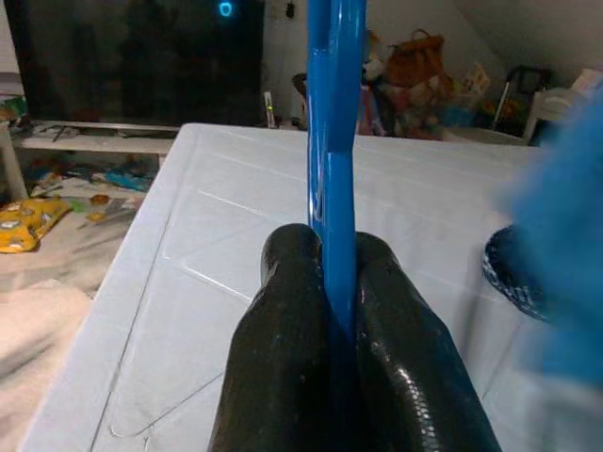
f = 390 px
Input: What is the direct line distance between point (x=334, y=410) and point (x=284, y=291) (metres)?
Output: 0.023
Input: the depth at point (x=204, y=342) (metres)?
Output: 0.229
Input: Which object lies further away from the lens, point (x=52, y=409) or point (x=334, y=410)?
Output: point (x=52, y=409)
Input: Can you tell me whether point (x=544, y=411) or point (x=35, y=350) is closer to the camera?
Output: point (x=544, y=411)
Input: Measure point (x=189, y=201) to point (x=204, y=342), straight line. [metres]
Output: 0.209
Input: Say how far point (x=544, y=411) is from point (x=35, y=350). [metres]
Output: 1.311
